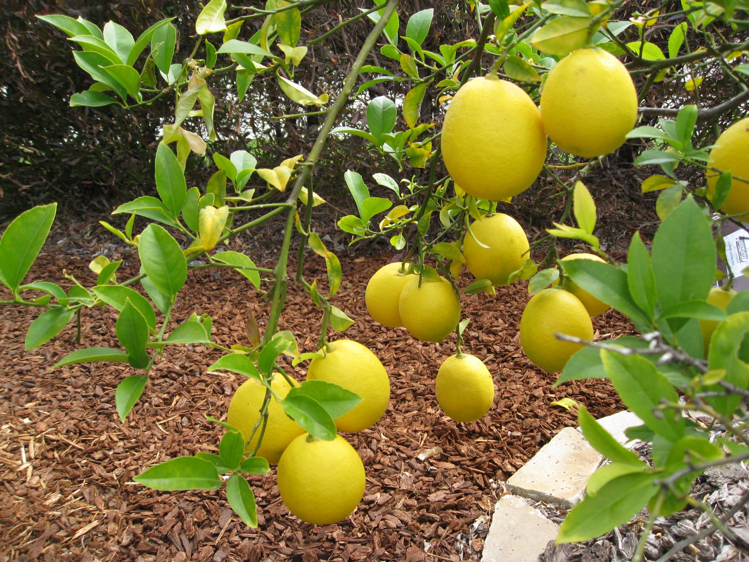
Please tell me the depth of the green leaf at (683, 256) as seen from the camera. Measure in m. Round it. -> Looks like 0.40m.
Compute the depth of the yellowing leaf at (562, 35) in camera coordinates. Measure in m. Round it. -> I'd estimate 0.45m.
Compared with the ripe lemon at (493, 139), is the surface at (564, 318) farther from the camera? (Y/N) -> Y
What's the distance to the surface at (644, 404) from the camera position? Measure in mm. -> I'd estimate 355mm.
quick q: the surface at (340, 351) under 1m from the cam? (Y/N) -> Y
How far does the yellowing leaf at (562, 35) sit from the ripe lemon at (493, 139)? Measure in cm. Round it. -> Somewhere around 8cm.
